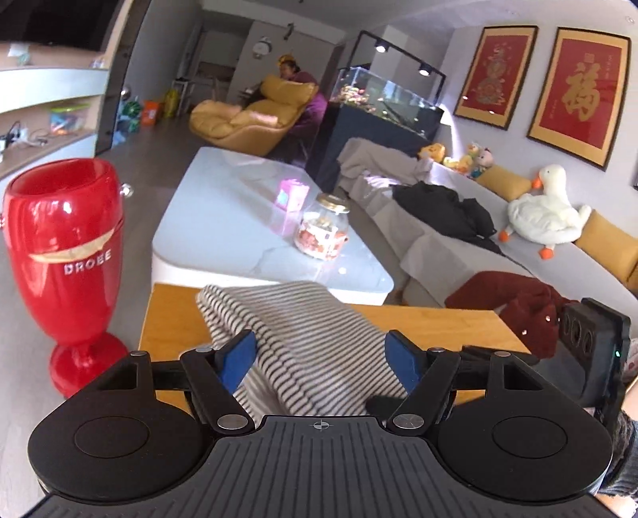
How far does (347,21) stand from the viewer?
386.5 cm

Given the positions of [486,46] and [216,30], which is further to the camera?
[216,30]

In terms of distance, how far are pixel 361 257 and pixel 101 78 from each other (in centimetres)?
232.0

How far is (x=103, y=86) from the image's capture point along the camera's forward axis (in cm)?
153.1

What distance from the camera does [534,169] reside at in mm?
1559

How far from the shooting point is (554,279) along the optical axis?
1179 millimetres

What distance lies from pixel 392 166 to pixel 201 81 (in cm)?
493.3

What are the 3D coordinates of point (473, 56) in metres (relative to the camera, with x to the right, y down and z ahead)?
(1.464, -1.974, 2.034)

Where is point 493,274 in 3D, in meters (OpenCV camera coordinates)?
(0.645, 0.037, 0.973)

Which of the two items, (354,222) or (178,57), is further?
(178,57)

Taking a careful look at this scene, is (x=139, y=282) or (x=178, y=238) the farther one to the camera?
(x=139, y=282)

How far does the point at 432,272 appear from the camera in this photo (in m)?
1.26

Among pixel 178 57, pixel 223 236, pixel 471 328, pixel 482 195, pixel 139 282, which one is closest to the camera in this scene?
pixel 471 328

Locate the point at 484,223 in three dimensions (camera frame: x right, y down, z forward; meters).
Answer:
(0.827, -0.204, 1.327)

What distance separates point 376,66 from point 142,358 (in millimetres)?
4255

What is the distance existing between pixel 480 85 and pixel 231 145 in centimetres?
217.5

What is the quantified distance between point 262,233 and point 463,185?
68.48 inches

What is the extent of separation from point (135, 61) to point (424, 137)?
10.883ft

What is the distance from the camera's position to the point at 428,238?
1311 mm

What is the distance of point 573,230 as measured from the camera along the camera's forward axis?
3.837 ft

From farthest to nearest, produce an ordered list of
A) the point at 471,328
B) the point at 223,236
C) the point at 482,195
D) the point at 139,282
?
the point at 482,195, the point at 139,282, the point at 223,236, the point at 471,328

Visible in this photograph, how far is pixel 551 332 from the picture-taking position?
2.167ft

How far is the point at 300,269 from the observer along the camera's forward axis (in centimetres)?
67.1
